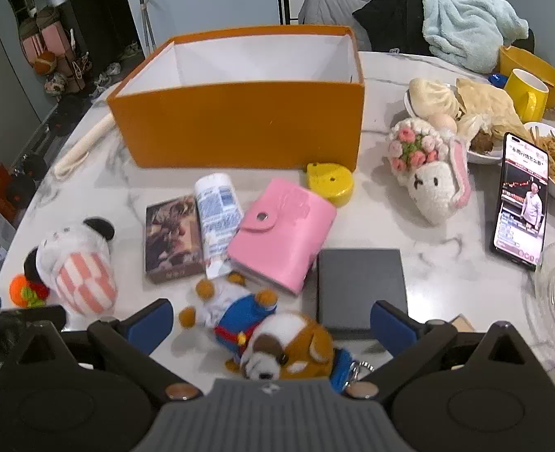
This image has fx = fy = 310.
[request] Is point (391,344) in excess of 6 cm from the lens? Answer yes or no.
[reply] Yes.
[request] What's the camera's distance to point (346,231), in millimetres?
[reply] About 306 mm.
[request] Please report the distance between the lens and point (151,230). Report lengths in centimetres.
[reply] About 29.7 cm.
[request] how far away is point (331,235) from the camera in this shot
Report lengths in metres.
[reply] About 0.305 m.
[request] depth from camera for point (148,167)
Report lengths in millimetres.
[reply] About 390 mm.
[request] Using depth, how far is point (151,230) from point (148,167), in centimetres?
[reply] About 13.5 cm.
